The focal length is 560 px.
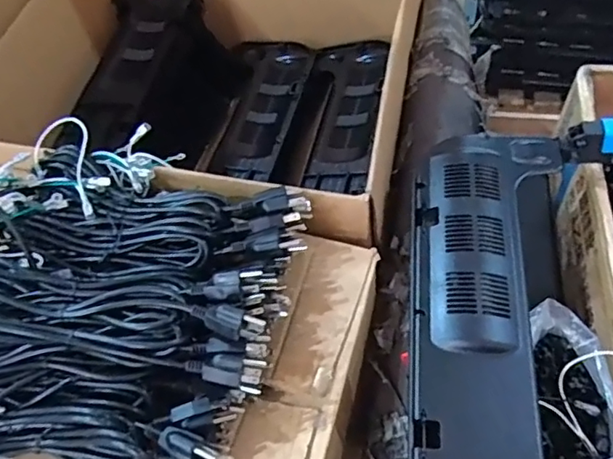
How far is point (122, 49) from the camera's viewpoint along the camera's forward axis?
93.3 centimetres

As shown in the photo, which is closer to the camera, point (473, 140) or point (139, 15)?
point (473, 140)

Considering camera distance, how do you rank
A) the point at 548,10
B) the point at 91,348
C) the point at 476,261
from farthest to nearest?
the point at 548,10 > the point at 476,261 > the point at 91,348

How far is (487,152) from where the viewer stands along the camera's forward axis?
26.55 inches

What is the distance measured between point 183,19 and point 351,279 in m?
0.64

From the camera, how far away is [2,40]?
2.732 feet

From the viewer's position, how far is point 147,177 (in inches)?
24.93

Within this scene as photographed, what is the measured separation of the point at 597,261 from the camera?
669 mm

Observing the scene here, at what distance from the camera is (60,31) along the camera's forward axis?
3.026ft

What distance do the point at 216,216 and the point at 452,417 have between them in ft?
0.98

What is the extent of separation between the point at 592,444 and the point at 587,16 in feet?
4.91

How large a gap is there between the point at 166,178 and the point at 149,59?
355mm

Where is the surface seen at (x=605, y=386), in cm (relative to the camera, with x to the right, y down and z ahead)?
(30.9, 16.2, 58.0)

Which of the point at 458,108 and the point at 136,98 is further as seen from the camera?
the point at 136,98

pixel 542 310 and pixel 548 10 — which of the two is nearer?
pixel 542 310

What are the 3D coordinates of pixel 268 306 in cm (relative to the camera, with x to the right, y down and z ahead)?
(-3.6, 7.3, 53.6)

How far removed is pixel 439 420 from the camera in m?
0.51

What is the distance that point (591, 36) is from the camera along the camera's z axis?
1.74m

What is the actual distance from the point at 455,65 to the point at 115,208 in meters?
0.54

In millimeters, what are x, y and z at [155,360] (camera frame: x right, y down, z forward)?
(-134, 116, 495)

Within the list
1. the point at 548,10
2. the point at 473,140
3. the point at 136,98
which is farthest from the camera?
the point at 548,10

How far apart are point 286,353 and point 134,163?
0.899 feet

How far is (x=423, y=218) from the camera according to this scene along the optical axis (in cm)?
63.1
